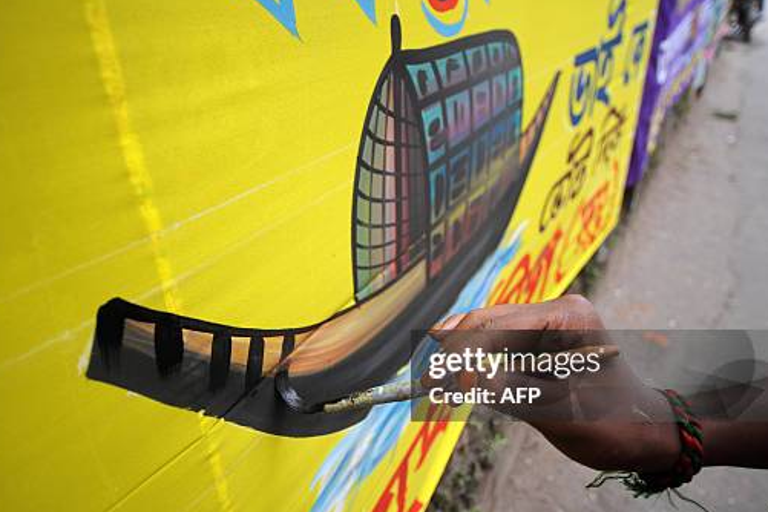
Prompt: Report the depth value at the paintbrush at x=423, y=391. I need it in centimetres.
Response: Close to 34.7 centimetres.

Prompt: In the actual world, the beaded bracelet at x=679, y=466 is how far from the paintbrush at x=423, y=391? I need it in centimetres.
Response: It comes to 16.4 centimetres.

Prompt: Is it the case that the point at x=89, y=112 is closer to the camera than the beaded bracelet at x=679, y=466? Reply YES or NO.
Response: YES.

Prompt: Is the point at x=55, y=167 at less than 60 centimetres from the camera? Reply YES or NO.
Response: YES.

